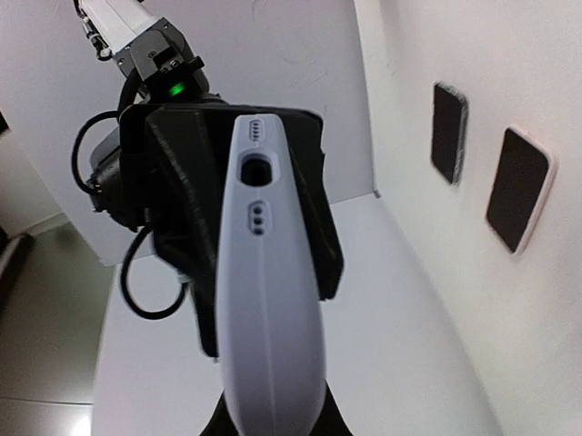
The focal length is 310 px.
The surface at (304, 44) has a depth from the camera of 648 millimetres.
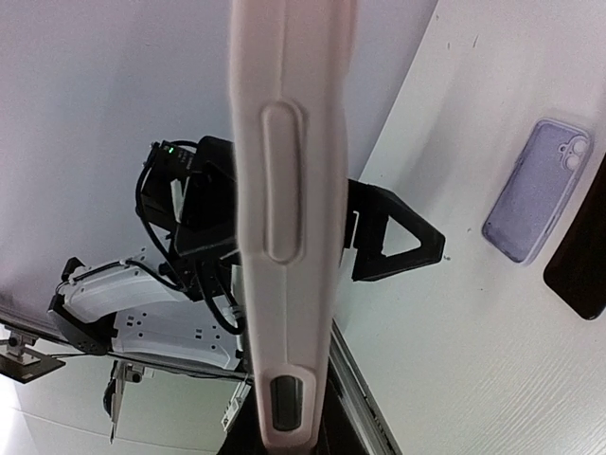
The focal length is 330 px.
The surface at (42, 402) has a depth from the camera of 1112 millimetres.
